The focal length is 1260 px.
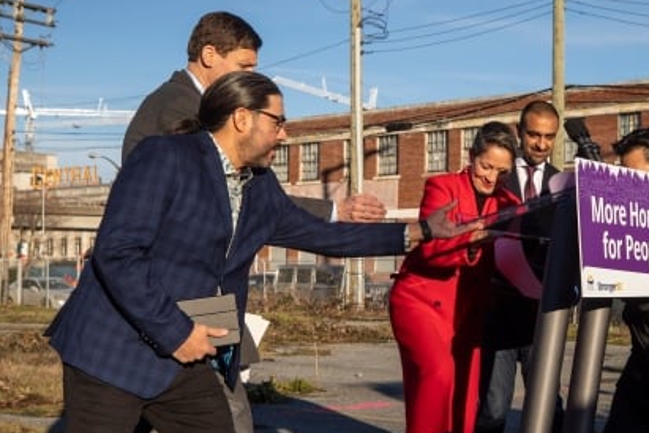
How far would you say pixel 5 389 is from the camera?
12419 millimetres

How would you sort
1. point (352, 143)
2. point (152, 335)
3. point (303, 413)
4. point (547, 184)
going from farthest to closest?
point (352, 143), point (303, 413), point (547, 184), point (152, 335)

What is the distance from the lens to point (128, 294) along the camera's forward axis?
12.9 ft

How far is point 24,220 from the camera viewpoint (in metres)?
79.7

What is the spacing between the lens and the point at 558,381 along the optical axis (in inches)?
175

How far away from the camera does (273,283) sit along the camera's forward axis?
149 ft

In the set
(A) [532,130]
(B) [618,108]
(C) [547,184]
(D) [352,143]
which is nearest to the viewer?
(C) [547,184]

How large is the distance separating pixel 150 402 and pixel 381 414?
24.6 feet

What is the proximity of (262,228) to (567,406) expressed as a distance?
4.40ft

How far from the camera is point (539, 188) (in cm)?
572

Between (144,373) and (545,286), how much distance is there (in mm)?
1440

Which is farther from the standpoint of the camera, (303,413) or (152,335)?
(303,413)

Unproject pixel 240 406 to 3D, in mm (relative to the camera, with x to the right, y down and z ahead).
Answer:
(-316, 720, 4763)

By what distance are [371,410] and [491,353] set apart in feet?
20.6

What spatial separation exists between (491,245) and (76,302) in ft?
6.98

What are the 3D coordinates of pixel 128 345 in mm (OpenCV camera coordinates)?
(-615, 407, 4015)

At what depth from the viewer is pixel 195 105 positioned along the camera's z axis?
509 centimetres

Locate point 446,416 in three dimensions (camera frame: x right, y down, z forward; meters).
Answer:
(0.52, 0.86, 5.36)

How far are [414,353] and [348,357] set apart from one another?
14.4 metres

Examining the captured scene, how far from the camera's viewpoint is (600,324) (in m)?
4.57

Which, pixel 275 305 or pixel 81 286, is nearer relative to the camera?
pixel 81 286

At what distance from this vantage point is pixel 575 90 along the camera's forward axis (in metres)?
46.2

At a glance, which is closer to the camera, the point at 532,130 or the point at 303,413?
the point at 532,130
